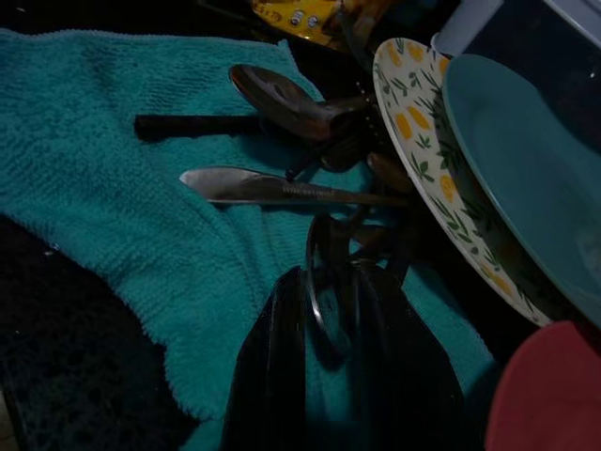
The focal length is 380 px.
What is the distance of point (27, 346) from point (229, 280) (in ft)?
0.185

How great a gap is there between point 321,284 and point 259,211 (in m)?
0.046

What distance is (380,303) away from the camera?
0.084 m

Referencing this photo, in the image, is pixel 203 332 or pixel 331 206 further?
pixel 331 206

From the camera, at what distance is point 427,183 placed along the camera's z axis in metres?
0.168

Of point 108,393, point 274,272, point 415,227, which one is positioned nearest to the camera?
point 108,393

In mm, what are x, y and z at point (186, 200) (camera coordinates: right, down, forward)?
(-40, -6, 132)

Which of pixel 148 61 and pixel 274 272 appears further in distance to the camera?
pixel 148 61

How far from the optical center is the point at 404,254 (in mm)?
162

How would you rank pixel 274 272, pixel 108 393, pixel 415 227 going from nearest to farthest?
pixel 108 393 → pixel 274 272 → pixel 415 227

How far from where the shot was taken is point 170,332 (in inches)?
4.34

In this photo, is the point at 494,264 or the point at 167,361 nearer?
the point at 167,361

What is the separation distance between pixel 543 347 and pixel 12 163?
0.198m

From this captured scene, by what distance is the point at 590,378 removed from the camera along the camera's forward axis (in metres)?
0.156

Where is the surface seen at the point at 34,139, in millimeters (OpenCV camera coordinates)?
(-87, -26, 123)

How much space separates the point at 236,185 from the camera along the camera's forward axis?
0.147 metres

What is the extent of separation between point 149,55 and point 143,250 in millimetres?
109

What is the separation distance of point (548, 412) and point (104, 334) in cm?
15.5

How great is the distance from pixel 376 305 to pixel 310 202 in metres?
0.083

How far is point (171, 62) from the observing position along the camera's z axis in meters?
0.183

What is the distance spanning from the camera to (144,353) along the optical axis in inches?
4.22

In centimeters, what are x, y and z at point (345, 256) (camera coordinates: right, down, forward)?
(1.5, 1.3, 13.5)

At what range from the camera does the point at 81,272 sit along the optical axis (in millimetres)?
113
